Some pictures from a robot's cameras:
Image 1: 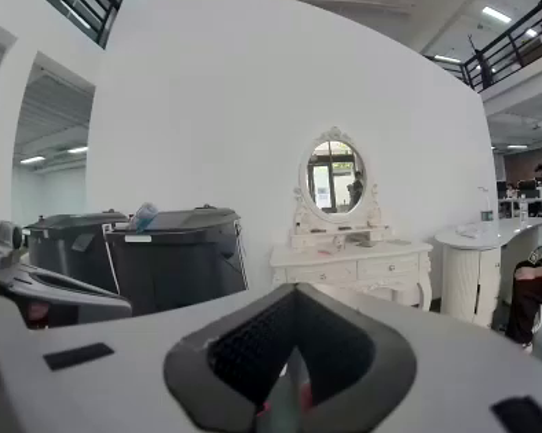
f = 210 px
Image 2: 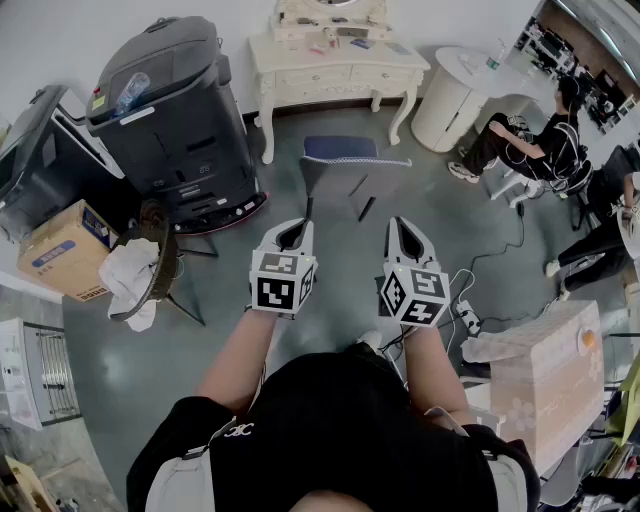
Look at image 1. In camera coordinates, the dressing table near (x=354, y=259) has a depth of 1.11 m.
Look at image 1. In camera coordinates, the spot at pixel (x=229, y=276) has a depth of 0.96 m.
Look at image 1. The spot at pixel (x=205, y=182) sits 1.53 m from the camera.
